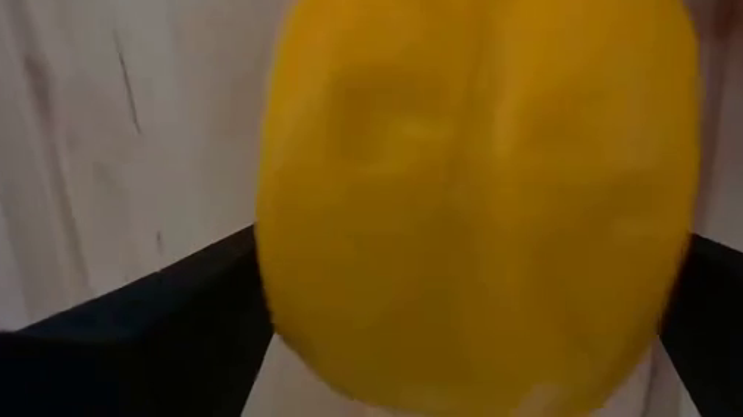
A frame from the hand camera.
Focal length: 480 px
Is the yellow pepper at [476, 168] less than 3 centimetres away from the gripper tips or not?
no

